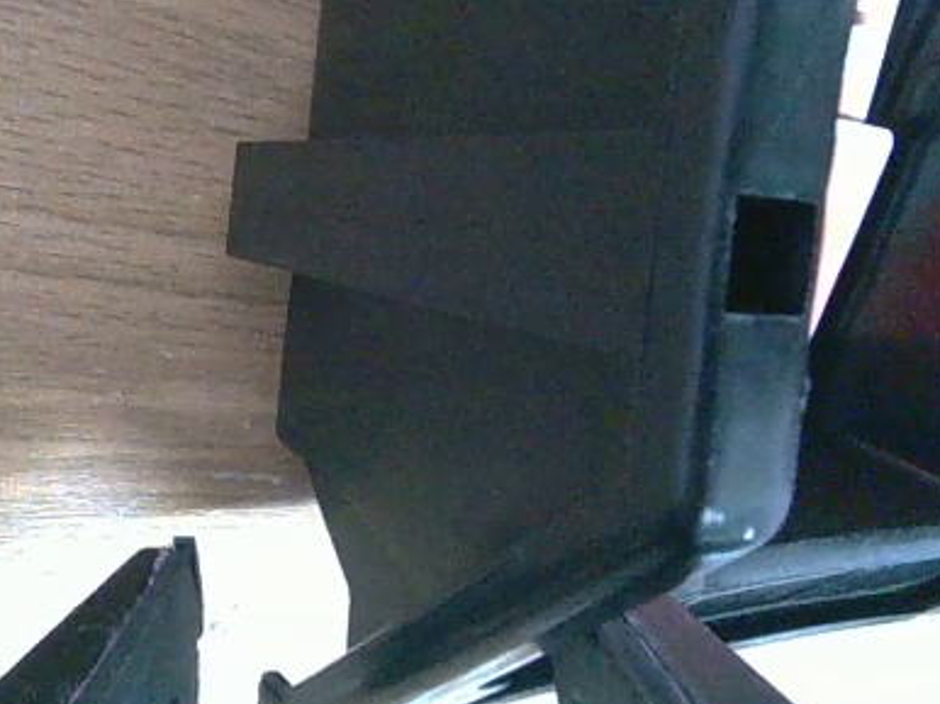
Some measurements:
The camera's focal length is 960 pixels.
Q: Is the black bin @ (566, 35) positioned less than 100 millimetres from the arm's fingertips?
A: Yes
